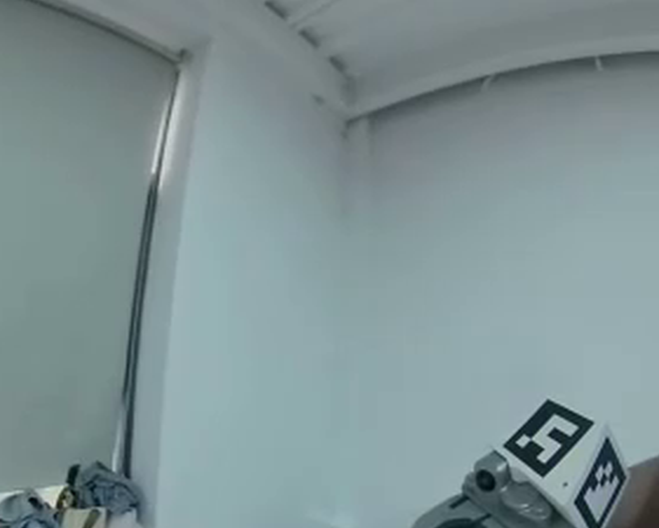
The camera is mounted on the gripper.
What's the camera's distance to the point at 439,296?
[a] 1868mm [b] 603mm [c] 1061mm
a
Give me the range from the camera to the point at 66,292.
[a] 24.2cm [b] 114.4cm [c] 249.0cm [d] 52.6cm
b
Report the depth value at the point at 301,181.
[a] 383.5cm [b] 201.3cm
b
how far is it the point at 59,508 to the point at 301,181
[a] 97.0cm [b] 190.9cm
b
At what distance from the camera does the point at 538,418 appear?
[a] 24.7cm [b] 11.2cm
a
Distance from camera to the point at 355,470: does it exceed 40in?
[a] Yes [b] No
a
